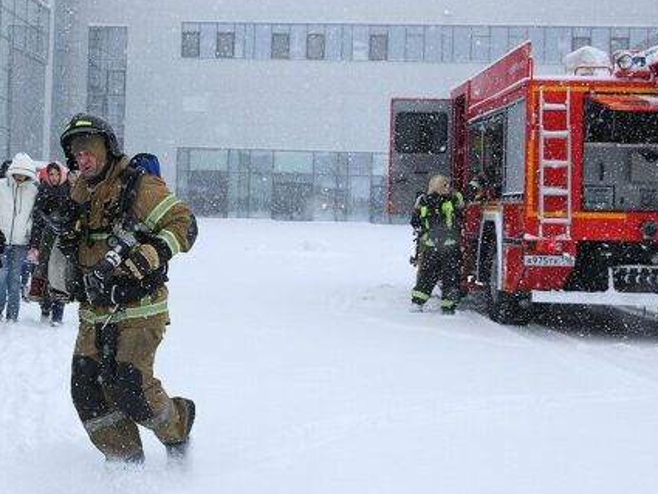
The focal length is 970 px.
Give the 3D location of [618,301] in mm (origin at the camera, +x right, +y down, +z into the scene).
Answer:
(2840, 533, 9687)

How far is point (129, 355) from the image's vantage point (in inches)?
171

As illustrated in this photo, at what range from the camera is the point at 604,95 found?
9641mm

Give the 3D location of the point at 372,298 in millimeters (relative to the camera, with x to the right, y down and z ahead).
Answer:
(597, 708, 13480)

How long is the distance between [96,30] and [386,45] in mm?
12145

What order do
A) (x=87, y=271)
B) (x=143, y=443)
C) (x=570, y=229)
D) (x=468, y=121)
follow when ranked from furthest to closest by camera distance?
(x=468, y=121)
(x=570, y=229)
(x=143, y=443)
(x=87, y=271)

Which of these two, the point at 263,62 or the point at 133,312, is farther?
the point at 263,62

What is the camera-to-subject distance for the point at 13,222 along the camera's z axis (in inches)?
389

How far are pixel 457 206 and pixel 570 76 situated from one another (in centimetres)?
259

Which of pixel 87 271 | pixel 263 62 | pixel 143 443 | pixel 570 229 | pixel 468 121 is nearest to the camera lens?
pixel 87 271

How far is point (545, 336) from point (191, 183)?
32.1m

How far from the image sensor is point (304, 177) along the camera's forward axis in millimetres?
40760

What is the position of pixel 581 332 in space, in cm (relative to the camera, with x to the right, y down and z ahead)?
(272, 92, 1061)

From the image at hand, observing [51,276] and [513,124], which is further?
[513,124]

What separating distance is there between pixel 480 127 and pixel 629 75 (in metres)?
2.61

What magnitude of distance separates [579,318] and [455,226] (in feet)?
6.29

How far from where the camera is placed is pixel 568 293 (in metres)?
9.87

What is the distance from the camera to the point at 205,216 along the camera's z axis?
41.5 metres

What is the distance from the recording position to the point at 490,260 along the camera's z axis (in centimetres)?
1130

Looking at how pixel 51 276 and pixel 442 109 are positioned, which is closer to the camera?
pixel 51 276

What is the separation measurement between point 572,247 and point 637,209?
0.84 m

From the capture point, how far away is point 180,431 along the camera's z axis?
15.5 feet

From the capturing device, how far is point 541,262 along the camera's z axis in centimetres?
956
